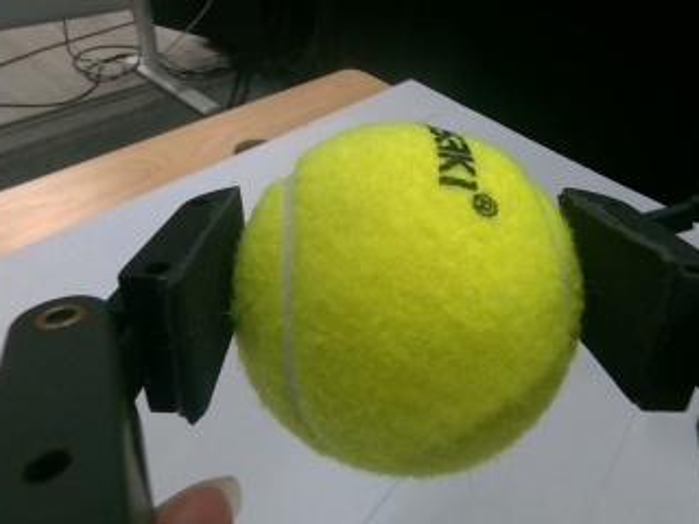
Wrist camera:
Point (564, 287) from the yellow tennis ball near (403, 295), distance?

3.4 cm

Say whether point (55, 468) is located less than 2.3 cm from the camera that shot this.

no

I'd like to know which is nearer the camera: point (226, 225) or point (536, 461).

point (226, 225)

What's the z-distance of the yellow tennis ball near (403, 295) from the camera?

7.5 cm

